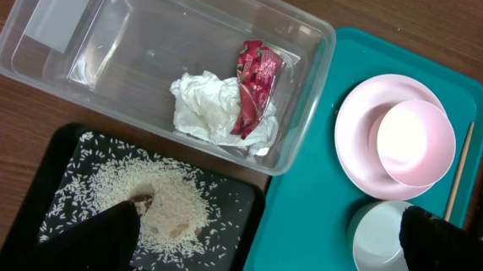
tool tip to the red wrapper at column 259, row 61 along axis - 28.6cm
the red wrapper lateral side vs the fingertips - left
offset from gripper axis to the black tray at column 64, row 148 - left: 26.9cm, down: 11.7cm
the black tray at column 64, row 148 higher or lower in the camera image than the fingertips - higher
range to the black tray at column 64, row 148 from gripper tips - 37.2cm
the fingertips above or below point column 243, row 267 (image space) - above
